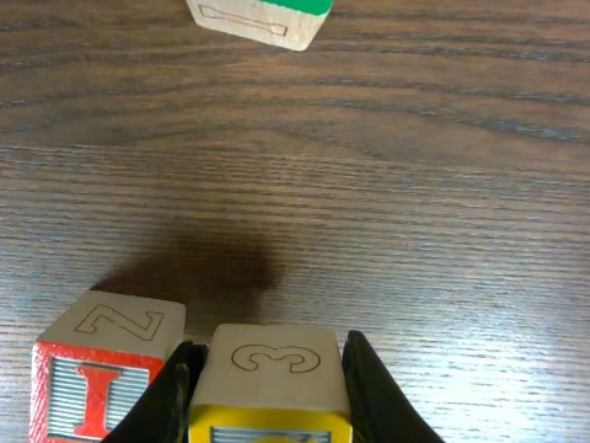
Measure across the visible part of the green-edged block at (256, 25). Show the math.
Real size ~ 3.3 cm
Edges: (198, 25), (321, 25)
Size in the image = 321 - 198 = 123 px
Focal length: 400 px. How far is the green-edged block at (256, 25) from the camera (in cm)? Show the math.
Distance = focal length * real size / size in the image = 400 * 3.3 / 123 = 10.7 cm
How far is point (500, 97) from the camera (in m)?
0.110
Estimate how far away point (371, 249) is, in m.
0.118
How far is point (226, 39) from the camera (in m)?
0.106
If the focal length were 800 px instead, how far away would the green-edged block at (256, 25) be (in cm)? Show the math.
Distance = focal length * real size / size in the image = 800 * 3.3 / 123 = 21.5 cm
